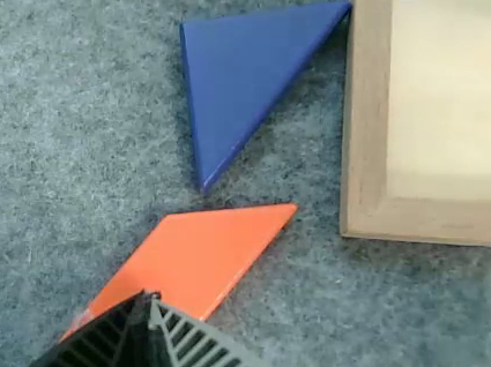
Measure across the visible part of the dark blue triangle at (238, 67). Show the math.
Real size ≈ 3.3 cm
Endpoints: (182, 24), (278, 98)
Size in the image = √((278 - 182)² + (98 - 24)²) = 121 px
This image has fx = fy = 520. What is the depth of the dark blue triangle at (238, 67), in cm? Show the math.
Distance from the camera = focal length · real size / size in the image = 520 · 3.3 / 121 = 14.2 cm
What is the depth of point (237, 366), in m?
0.095
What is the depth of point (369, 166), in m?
0.132
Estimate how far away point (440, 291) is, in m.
0.133
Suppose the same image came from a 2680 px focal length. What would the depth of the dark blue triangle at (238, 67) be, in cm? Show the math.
Distance from the camera = focal length · real size / size in the image = 2680 · 3.3 / 121 = 73.1 cm
